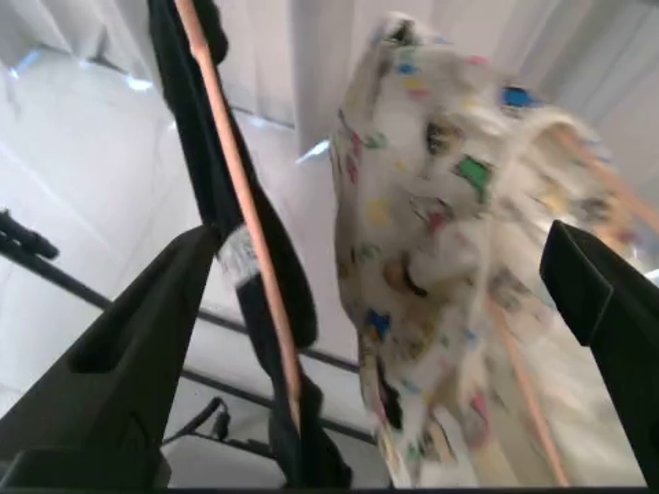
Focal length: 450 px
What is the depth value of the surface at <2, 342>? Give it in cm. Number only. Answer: 110
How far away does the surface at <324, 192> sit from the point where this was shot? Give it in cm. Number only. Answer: 130
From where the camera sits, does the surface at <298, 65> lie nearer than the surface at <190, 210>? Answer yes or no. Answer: yes
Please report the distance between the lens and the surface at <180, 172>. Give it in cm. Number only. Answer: 130
